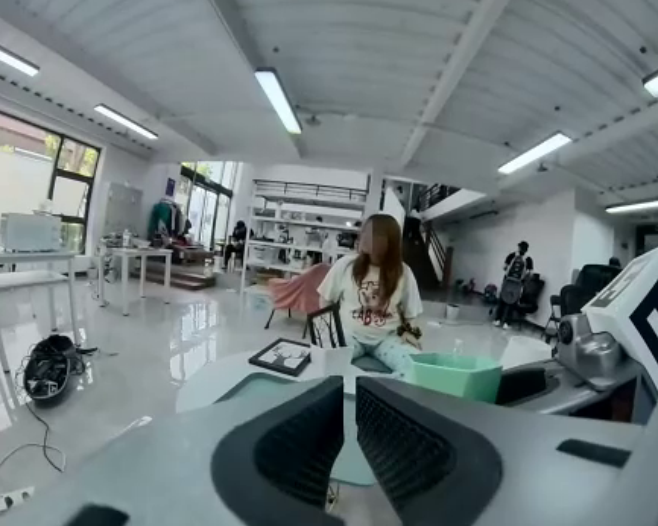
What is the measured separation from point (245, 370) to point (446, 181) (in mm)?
4437

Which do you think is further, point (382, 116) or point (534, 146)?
point (382, 116)

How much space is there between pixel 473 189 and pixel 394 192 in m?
2.007

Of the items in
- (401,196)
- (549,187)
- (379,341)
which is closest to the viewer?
(379,341)

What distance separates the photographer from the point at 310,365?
0.650 m

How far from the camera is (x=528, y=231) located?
383.2 centimetres

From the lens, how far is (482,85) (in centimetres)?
167.7

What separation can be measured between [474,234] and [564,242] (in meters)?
2.308

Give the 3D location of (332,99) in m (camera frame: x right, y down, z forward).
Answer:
(0.005, -2.041, 2.528)

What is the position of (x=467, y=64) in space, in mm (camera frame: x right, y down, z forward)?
(1117, -1686, 1368)

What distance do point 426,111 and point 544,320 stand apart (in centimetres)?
431.8

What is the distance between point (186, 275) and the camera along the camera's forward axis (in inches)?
151.49

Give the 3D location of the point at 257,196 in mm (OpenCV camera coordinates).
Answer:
(-1313, -1205, 4069)

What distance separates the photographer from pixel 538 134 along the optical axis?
2.029 metres

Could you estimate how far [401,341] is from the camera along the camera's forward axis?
3.517 feet

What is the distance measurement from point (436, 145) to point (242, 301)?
153.48 inches

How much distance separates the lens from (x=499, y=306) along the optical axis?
12.551 ft

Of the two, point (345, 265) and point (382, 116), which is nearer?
point (345, 265)

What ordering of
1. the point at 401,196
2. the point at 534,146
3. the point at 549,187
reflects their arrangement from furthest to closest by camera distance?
the point at 401,196 > the point at 549,187 > the point at 534,146

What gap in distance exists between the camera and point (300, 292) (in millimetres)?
2469

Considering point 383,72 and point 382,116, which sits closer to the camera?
point 383,72

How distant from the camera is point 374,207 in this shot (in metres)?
3.926

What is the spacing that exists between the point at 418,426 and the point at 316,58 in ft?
8.988
